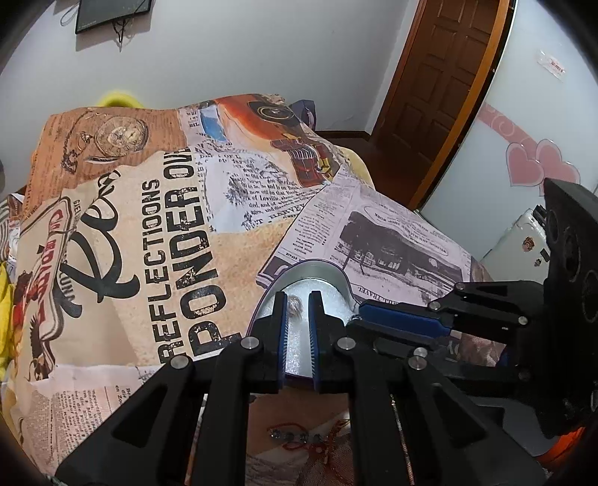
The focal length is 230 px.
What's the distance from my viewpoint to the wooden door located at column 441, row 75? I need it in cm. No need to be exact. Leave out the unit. 117
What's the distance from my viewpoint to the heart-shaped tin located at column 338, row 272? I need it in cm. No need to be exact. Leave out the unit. 18
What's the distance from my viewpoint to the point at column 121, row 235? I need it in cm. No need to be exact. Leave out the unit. 19
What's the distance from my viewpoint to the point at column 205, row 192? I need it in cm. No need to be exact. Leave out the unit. 25
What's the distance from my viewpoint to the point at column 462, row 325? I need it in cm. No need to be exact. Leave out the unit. 11
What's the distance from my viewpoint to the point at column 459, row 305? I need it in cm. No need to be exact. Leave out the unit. 11
